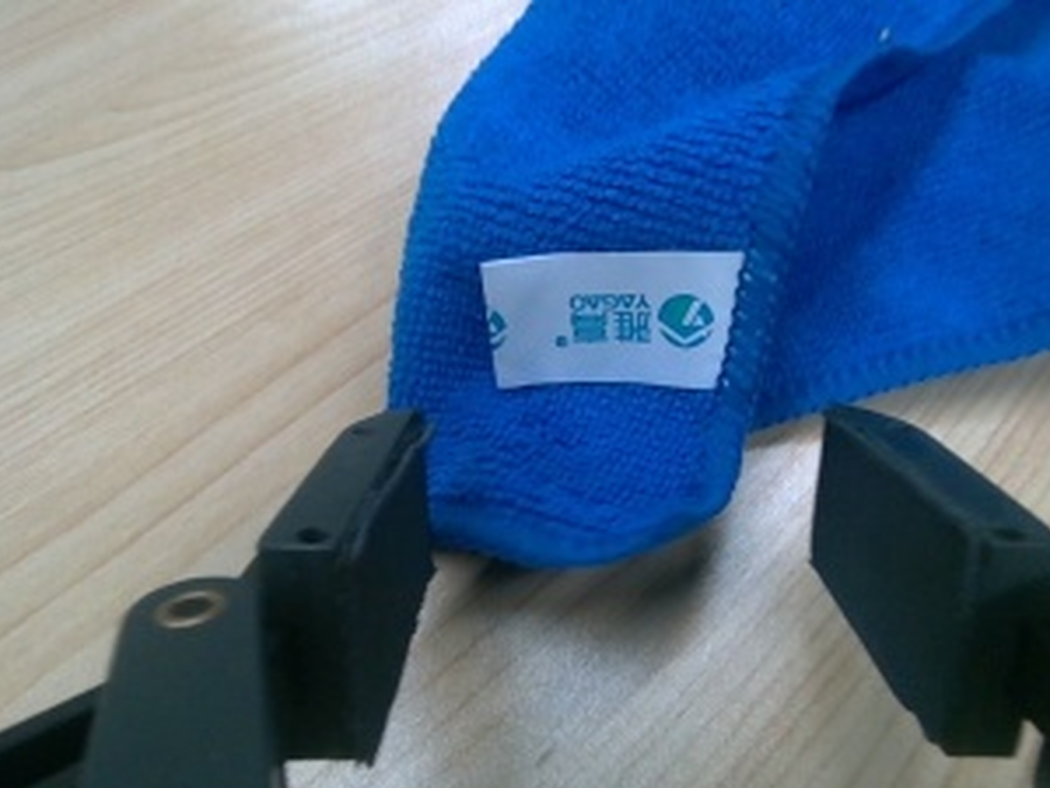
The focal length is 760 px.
Query: Figure out the length of the white tag seen at (600, 316).
(A) 0.04m
(B) 0.08m
Result: (A)
Query: Any idea how wide the white tag seen at (600, 316) is? Report lengths in metres. Roughly is fine.
Result: 0.02m.
Query: Give the depth of the white tag seen at (600, 316) relative to the camera.
(A) 0.12m
(B) 0.20m
Result: (A)
